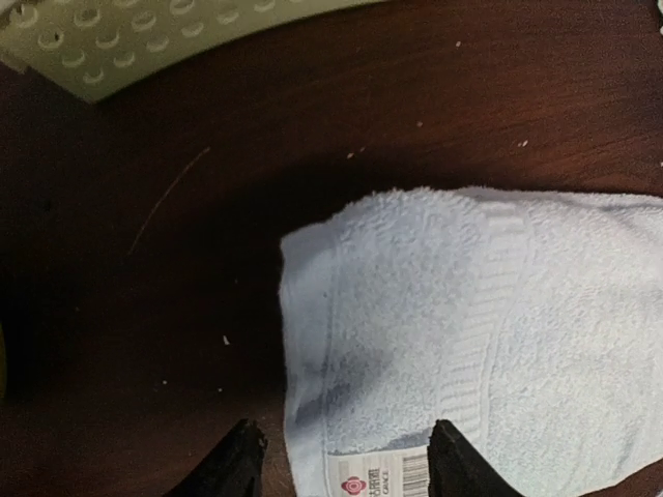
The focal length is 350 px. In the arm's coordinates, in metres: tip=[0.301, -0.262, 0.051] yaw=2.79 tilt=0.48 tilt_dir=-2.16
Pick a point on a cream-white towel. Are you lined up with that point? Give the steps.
Cream-white towel: pixel (500, 313)
Spot straight below the gripper: (333, 400)
Error right in the picture ≈ 0.069 m
Error up in the picture ≈ 0.032 m
Picture right, in the arm's axes = (cos(yaw), sin(yaw)) = (cos(2.79), sin(2.79)) = (-0.939, 0.344)
Picture up, in the arm's axes = (-sin(yaw), cos(yaw)) = (-0.344, -0.939)
Move = error right * picture right + error up * picture up = 0.069 * (-0.939, 0.344) + 0.032 * (-0.344, -0.939) = (-0.076, -0.006) m
Target = tip + move = (0.301, -0.262) + (-0.076, -0.006) = (0.225, -0.268) m
Length of the move = sqrt((-0.076)^2 + (-0.006)^2) = 0.076 m
Lined up (within 0.02 m)? 0.076 >= 0.02, so no
